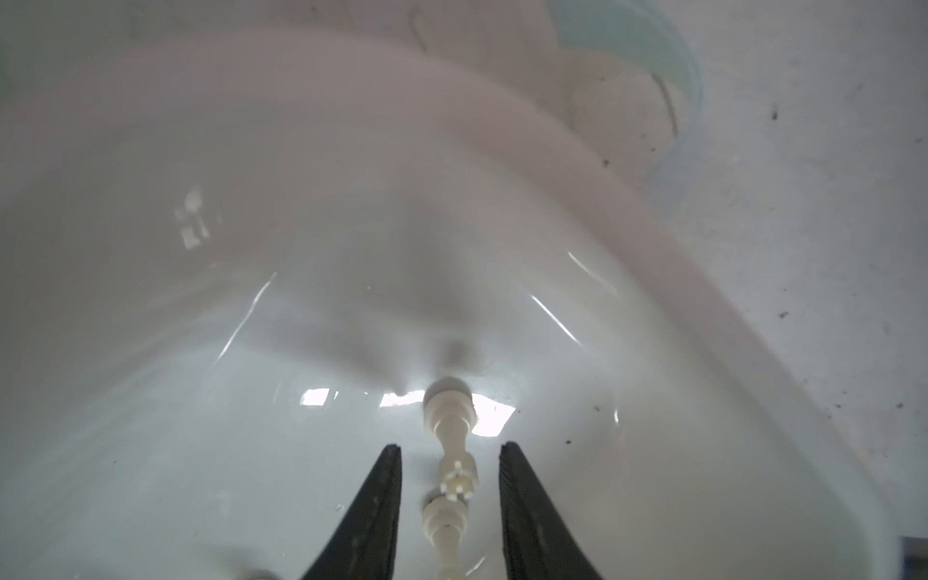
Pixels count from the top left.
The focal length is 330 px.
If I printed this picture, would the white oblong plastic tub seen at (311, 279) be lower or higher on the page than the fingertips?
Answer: higher
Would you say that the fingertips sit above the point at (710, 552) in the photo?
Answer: yes
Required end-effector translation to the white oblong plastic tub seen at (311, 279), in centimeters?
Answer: left 4.1, up 4.5 and forward 2.5
